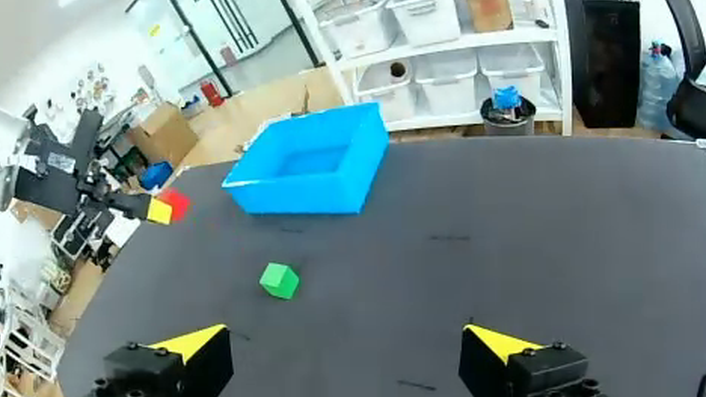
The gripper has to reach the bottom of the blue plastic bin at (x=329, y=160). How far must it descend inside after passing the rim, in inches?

2.8

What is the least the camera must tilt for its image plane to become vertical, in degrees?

38

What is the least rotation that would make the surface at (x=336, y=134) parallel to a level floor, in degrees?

85

